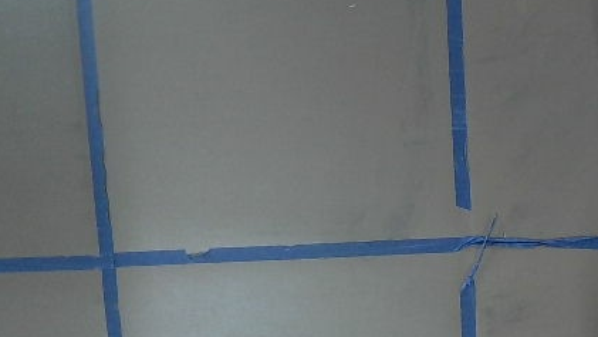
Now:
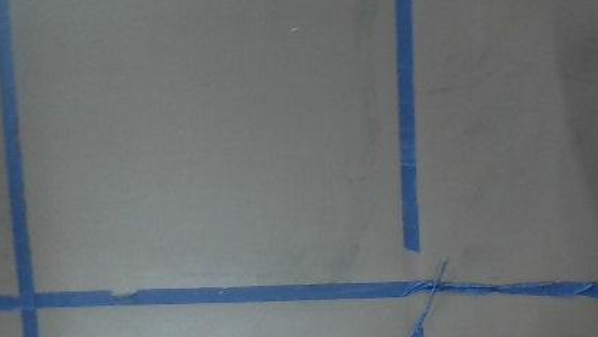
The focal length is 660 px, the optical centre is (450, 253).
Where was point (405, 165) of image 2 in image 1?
[457, 129]
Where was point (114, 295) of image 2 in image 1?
[188, 253]
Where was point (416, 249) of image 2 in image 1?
[467, 207]
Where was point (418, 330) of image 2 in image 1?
[470, 282]
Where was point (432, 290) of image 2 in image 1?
[483, 245]
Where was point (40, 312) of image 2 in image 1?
[119, 270]
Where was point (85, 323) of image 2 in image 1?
[161, 280]
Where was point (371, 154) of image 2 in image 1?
[425, 118]
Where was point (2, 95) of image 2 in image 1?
[86, 70]
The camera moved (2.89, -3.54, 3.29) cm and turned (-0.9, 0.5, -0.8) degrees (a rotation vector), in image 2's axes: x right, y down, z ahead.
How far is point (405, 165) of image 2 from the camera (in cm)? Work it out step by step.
In image 1: (457, 129)
Lens distortion: small
Without the rotation = (457, 129) rotated by (0.9, -0.5, 0.8) degrees = (453, 118)
Disparity in x = 453 - 405 = 48 px
Pixels from centre = 453 - 450 = 3 px
Depth = (focal length * move right - pixels from centre * move ahead) / disparity = (660 * 2.89 - 3 * 3.29) / 48 = (1907.4 - 9.87) / 48 = 1897.53 / 48 = 39.5 cm
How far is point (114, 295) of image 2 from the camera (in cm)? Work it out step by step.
In image 1: (188, 253)
Lens distortion: small
Without the rotation = (188, 253) rotated by (0.9, -0.5, 0.8) degrees = (181, 239)
Disparity in x = 181 - 114 = 67 px
Pixels from centre = 181 - 450 = -269 px
Depth = (focal length * move right - pixels from centre * move ahead) / disparity = (660 * 2.89 - (-269) * 3.29) / 67 = (1907.4 - (-885.01)) / 67 = 2792.41 / 67 = 41.7 cm
